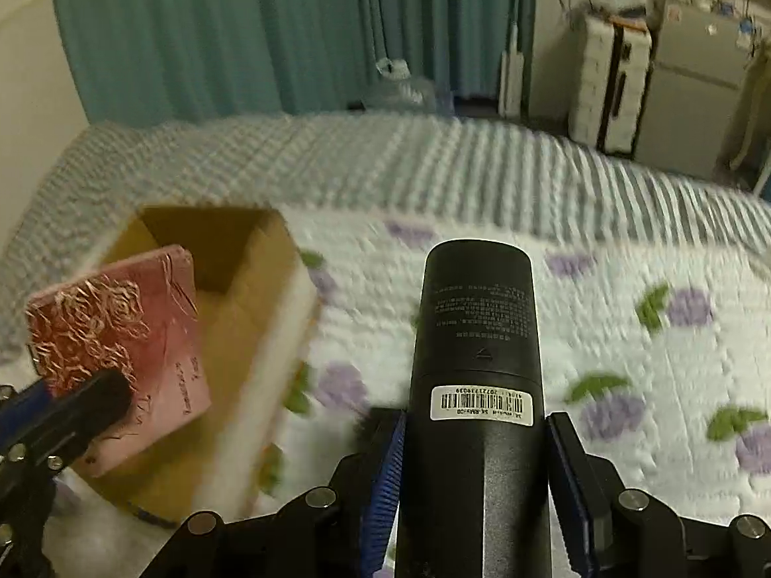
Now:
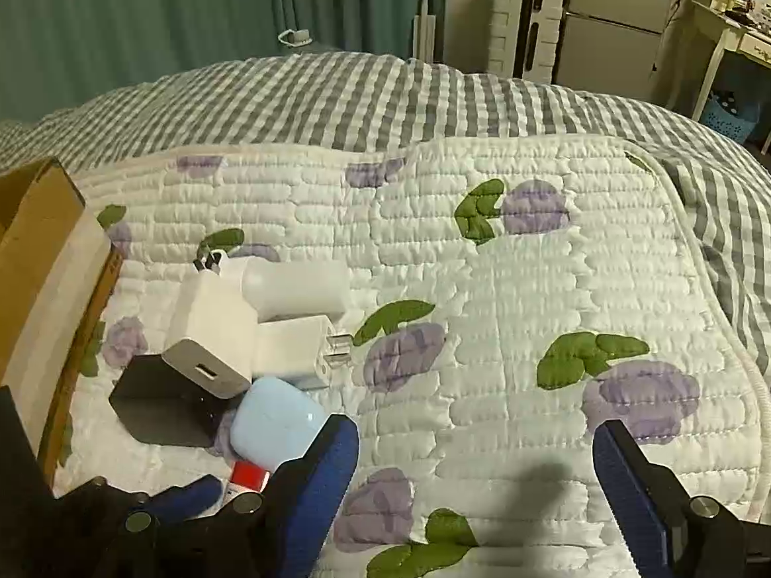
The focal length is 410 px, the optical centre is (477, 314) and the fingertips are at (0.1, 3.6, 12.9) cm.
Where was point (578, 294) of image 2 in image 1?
[725, 380]
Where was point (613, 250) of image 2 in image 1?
[743, 345]
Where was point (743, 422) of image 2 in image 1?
out of view
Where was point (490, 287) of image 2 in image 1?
[667, 369]
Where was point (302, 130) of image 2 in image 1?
[498, 213]
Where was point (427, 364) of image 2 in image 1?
[634, 424]
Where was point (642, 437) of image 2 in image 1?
[767, 472]
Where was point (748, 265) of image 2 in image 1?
out of view
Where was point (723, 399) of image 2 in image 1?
out of view
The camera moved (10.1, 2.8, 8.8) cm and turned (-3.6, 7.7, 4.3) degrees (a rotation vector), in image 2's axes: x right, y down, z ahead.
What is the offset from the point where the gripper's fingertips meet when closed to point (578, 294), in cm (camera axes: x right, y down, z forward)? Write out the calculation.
Match in image 1: (725, 380)
Lens distortion: too large to triangulate
Estimated depth ≈ 19.9 cm
Right of the camera = (x - centre x) · depth / focal length = (578 - 477) · 19.9 / 410 = 4.9 cm
Down from the camera = (y - centre y) · depth / focal length = (294 - 314) · 19.9 / 410 = -1.0 cm
Offset = (right, down, depth) - fingertips = (4.9, -1.0, 19.9) - (0.1, 3.6, 12.9) = (4.8, -4.6, 7.0) cm
Between the fingers? no
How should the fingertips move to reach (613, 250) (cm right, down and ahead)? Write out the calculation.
Match in image 1: (743, 345)
Lens distortion: too large to triangulate
Estimated depth ≈ 22.0 cm
Right of the camera ≈ 7.7 cm
Down from the camera ≈ -3.6 cm
Offset = (right, down, depth) - fingertips = (7.7, -3.6, 22.0) - (0.1, 3.6, 12.9) = (7.6, -7.2, 9.1) cm
Between the fingers? no
